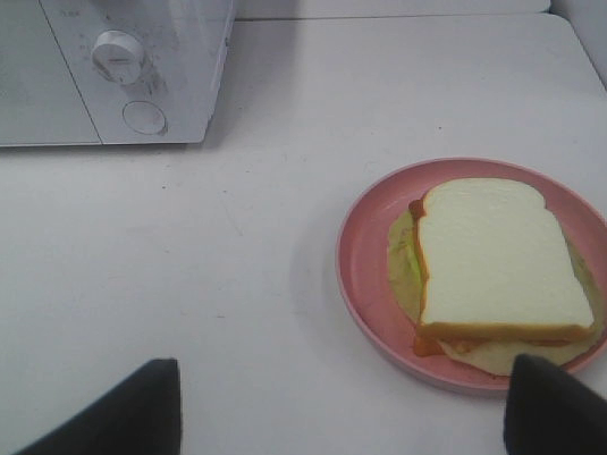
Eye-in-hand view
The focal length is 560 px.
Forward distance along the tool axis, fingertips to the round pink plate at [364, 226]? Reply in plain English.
Only counting the approach direction, the round pink plate at [364, 226] is forward of the fingertip plane by 31.6 centimetres.

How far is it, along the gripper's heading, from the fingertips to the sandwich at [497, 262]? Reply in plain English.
Along the tool axis, the sandwich at [497, 262] sits beyond the tool tip by 24.0 centimetres.

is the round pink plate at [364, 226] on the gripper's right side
Yep

